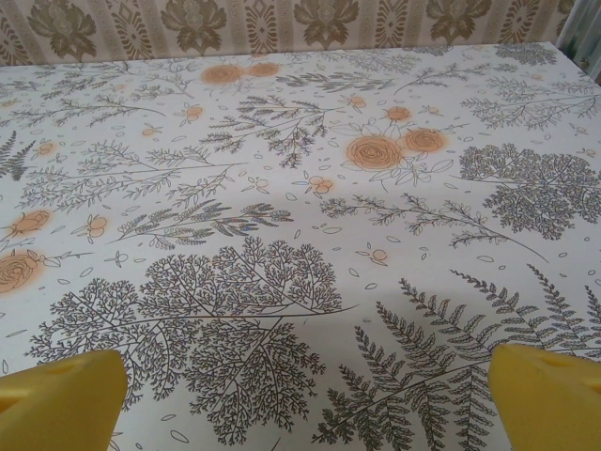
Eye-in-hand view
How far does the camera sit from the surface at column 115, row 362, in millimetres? The surface at column 115, row 362 sits about 91 millimetres away.
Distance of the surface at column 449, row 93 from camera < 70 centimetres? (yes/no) Yes
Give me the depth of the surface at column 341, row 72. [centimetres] Roughly 35.0 centimetres.
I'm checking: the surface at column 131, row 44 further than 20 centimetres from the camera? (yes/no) Yes
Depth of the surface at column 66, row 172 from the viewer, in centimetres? Somewhere near 26.5 centimetres.
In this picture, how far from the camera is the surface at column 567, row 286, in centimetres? It's 19.2 centimetres away.
